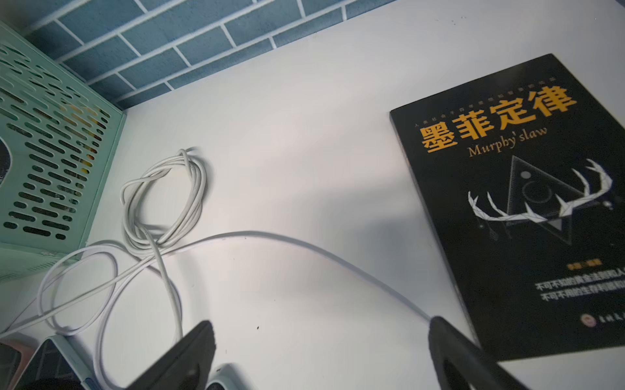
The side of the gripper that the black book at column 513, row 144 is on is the right.
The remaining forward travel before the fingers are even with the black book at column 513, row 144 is 5.0 in.
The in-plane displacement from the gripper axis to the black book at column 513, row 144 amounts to 6.7 in to the right and 1.8 in up.
